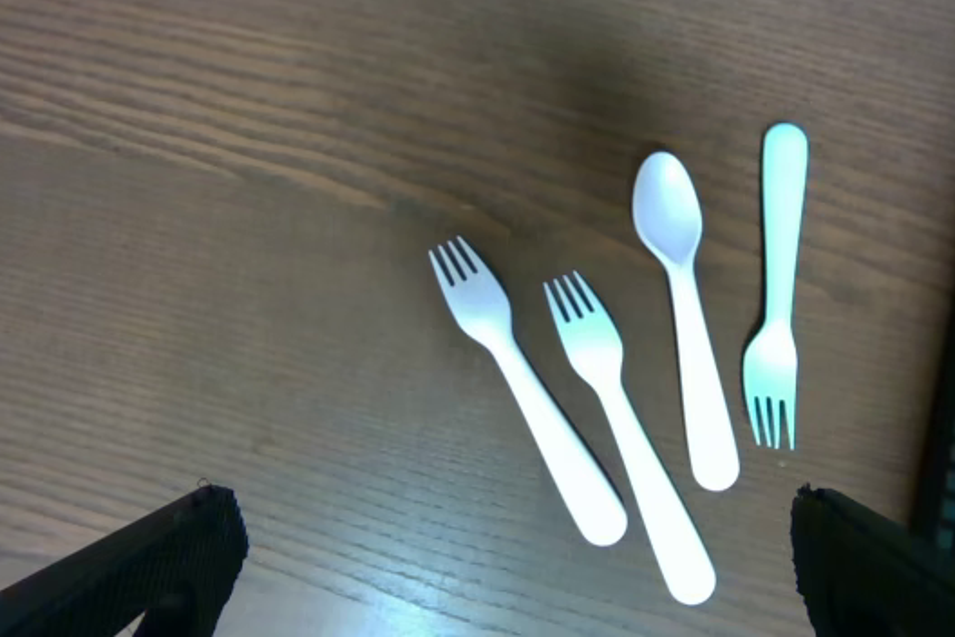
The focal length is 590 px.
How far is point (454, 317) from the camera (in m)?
0.28
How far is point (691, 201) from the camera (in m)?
0.29
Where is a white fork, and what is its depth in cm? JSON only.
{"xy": [769, 357], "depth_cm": 27.9}
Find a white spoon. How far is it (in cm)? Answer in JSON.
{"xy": [670, 219], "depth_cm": 28.9}
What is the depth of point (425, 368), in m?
0.28
